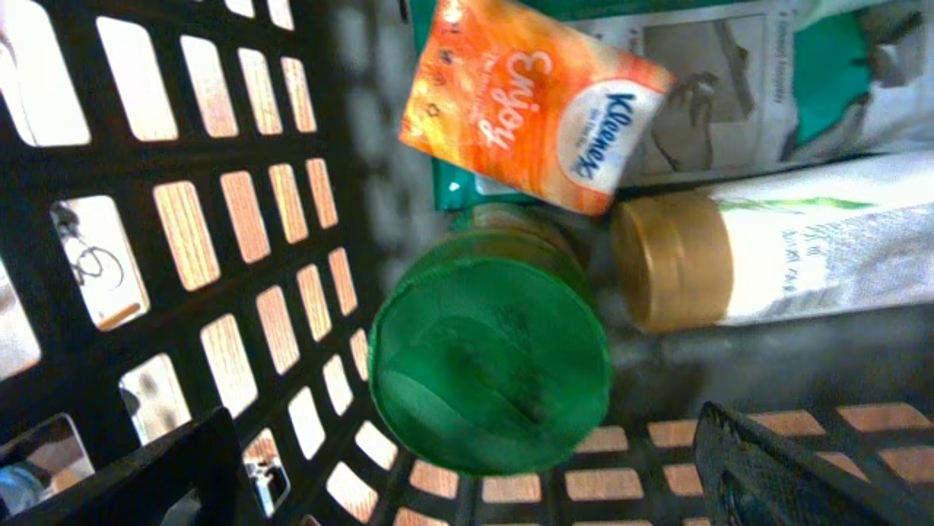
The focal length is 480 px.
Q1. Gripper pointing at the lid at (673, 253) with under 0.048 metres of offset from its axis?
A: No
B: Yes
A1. A

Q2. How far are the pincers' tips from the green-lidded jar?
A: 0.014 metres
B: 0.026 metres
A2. B

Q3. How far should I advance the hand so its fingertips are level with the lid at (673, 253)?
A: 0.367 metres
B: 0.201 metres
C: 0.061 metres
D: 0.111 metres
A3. C

